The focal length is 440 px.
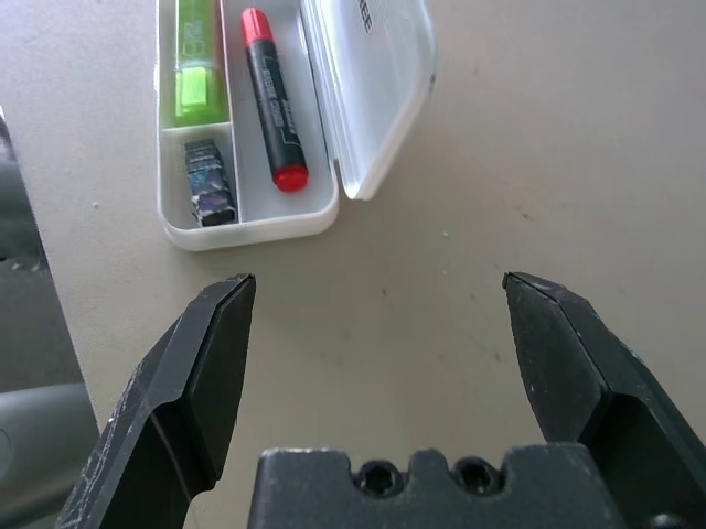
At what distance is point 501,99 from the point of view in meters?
0.261

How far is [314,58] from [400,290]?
0.147 metres

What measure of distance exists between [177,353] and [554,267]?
7.52 inches

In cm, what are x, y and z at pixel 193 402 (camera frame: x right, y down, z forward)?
(-2.7, 2.5, 7.8)

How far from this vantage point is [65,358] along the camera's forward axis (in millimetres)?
893

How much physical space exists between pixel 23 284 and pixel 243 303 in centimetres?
109.0

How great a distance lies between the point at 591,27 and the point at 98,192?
0.322 m

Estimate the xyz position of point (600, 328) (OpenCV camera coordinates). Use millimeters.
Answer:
(52, 13, 89)

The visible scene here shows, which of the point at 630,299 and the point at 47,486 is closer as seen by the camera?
the point at 630,299

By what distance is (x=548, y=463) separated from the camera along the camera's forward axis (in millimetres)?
60

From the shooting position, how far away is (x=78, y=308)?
0.660 feet

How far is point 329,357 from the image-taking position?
0.196 m

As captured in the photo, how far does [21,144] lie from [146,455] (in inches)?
9.38

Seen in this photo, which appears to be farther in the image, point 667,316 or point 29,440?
point 29,440

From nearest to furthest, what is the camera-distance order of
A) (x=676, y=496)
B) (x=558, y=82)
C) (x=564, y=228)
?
(x=676, y=496), (x=564, y=228), (x=558, y=82)

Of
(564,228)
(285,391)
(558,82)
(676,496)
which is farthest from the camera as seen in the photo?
(558,82)

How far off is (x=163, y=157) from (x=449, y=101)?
0.543ft

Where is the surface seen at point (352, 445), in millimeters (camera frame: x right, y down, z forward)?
(2, 76, 181)

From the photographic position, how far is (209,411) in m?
0.085

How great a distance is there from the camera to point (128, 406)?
0.074 m

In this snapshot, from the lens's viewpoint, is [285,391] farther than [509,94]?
No

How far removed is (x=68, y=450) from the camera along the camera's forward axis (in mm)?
326

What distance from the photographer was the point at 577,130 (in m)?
0.251
